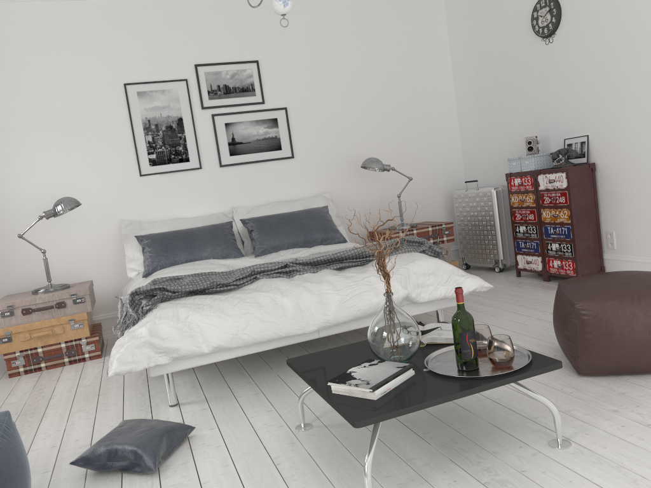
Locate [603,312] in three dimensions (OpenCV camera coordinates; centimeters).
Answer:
(125, 31, 254)

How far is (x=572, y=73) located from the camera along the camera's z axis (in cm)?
445

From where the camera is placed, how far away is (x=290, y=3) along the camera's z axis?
2939 mm

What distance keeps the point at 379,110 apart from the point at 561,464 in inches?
171

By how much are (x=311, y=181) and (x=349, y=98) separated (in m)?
0.93

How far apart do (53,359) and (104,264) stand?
1.01 metres

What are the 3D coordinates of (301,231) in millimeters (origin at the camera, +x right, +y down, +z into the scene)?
(-203, -106, 4804)

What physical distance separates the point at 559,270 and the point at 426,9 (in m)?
3.05

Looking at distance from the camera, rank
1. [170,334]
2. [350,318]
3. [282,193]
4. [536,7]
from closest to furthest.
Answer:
[170,334]
[350,318]
[536,7]
[282,193]

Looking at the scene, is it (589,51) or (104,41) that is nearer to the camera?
(589,51)

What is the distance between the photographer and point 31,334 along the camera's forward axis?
162 inches

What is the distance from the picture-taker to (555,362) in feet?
6.59

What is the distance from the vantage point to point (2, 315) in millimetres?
4047

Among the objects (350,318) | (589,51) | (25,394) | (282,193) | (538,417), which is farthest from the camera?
(282,193)

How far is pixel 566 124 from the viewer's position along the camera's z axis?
460 cm

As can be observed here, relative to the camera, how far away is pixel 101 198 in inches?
193

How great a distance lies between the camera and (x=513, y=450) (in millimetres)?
2063

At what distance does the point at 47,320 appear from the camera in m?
4.14

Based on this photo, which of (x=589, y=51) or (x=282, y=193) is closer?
(x=589, y=51)

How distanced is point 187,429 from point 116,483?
1.29 feet

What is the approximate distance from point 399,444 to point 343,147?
3.81 metres

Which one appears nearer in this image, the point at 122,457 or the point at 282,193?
the point at 122,457

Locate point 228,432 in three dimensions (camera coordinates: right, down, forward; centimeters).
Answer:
(-44, 86, 259)
